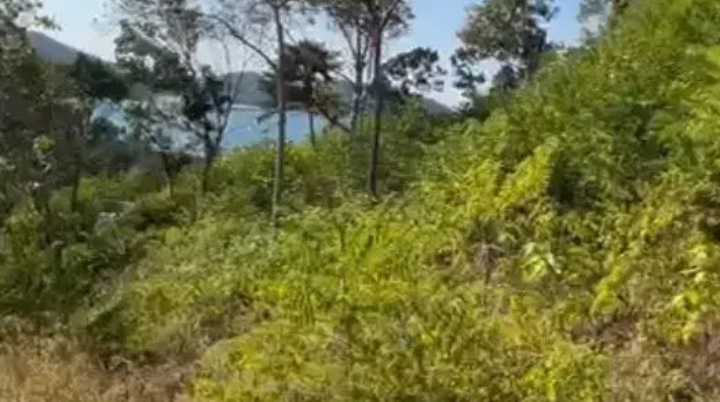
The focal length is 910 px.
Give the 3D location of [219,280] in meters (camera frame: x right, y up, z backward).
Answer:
(-0.81, -0.46, -5.48)

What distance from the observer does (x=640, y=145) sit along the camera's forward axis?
195 inches

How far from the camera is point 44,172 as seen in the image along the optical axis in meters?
13.9

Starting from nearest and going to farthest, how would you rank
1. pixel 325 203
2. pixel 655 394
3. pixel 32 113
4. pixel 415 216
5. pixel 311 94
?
pixel 655 394
pixel 415 216
pixel 325 203
pixel 32 113
pixel 311 94

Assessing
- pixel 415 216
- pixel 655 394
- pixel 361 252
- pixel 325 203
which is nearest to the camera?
pixel 655 394

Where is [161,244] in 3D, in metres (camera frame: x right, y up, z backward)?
(-1.67, -0.36, -7.97)

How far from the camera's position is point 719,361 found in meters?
2.99

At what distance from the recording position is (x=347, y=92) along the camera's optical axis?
17.5 metres

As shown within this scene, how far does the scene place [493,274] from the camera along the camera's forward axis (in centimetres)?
381

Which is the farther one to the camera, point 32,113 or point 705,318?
point 32,113

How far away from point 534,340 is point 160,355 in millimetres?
2746

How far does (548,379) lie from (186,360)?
2685mm

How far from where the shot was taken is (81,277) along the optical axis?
6.42 m

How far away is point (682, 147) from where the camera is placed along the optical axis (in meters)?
4.33

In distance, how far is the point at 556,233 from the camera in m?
4.02

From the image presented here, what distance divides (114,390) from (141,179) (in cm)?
1561

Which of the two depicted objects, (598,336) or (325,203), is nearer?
(598,336)

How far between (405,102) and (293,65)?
6.82 feet

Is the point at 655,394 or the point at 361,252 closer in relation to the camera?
the point at 655,394

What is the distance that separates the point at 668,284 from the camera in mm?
3176

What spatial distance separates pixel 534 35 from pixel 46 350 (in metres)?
16.8

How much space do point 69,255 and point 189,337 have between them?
2.06 m

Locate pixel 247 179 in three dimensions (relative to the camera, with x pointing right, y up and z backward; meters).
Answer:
(-1.86, 0.37, -15.48)
